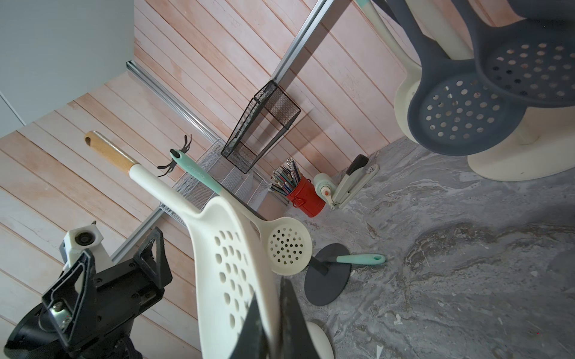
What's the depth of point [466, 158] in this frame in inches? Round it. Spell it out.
fourteen inches
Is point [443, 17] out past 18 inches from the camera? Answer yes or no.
no
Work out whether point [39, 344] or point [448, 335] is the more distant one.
point [448, 335]
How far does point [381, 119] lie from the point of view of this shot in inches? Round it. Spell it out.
twenty-three inches
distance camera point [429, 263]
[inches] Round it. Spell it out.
twelve inches
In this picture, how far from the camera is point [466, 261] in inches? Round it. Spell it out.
eleven inches
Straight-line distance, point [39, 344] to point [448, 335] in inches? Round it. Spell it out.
eighteen inches
